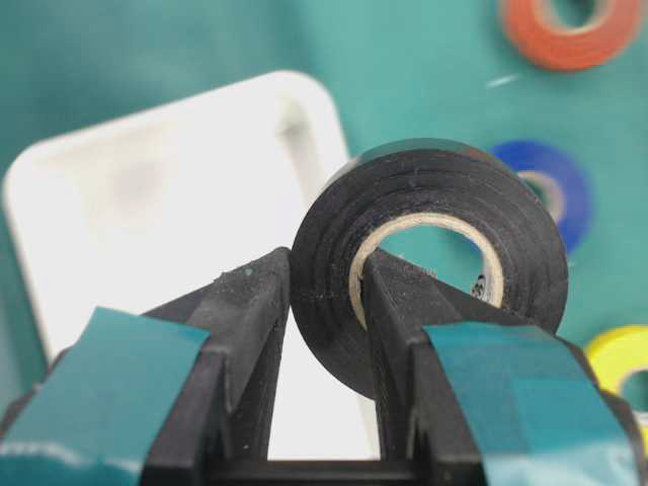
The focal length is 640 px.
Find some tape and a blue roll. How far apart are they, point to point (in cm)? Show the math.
Tape: at (554, 46), depth: about 36.6 cm
Blue roll: at (541, 164), depth: about 37.2 cm
Offset across the image: about 6.7 cm
Depth offset = 37.2 - 36.6 = 0.6 cm
Total distance = sqrt(offset across the image^2 + depth offset^2) = sqrt(6.7^2 + 0.6^2) = 6.7 cm
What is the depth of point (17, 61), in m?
0.456
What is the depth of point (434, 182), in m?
0.147
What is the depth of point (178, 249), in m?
0.439
